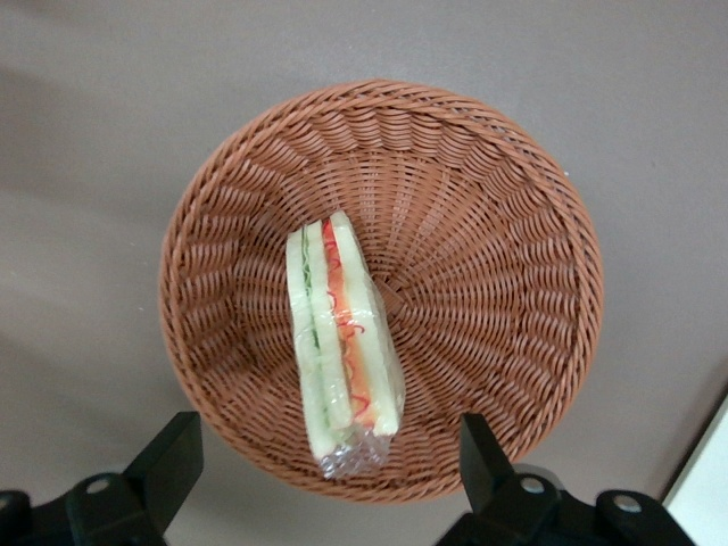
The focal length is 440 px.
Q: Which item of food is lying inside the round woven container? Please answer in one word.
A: Sandwich
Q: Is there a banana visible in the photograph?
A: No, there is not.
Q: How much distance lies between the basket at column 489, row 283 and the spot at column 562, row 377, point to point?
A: Around 0.080 m.
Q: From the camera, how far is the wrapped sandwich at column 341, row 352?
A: Around 0.250 m.
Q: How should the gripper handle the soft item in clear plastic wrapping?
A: It should grip the item gently across its sides so that it is not crushed.
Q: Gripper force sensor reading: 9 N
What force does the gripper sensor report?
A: The gripper sensor reports a force of 9 N.
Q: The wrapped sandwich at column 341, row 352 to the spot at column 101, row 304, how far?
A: Around 0.226 m.
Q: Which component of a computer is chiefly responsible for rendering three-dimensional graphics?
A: The graphics processing unit.
